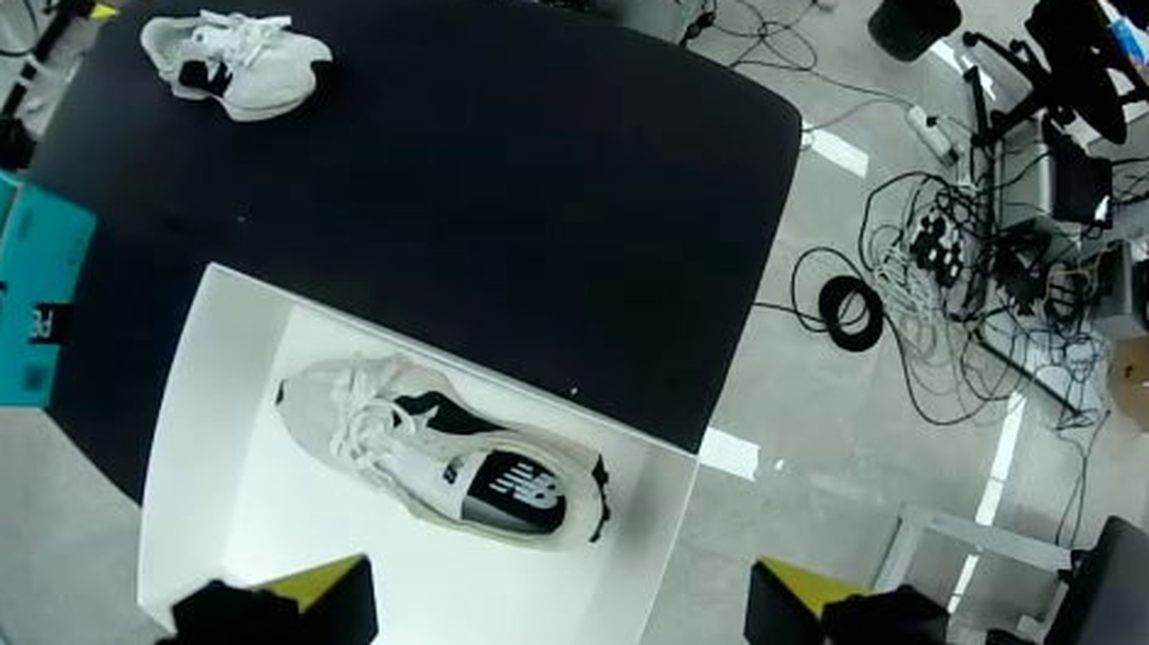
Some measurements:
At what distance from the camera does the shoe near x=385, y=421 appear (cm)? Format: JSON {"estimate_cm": 37.3}
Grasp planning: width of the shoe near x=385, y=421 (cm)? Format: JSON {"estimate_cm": 8.9}
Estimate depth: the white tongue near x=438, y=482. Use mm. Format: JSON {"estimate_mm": 347}
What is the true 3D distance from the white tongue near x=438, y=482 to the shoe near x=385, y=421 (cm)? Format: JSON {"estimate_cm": 6.7}
